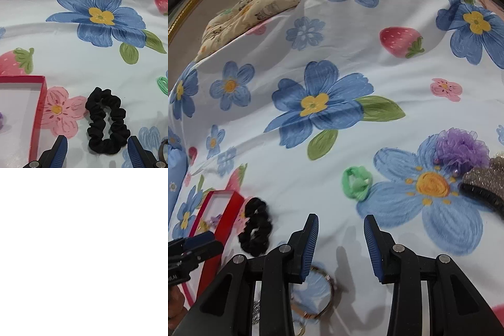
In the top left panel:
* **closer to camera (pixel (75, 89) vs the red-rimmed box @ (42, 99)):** The red-rimmed box @ (42, 99).
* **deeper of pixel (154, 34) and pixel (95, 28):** Pixel (154, 34).
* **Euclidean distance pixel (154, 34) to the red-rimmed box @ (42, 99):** 0.36 metres.
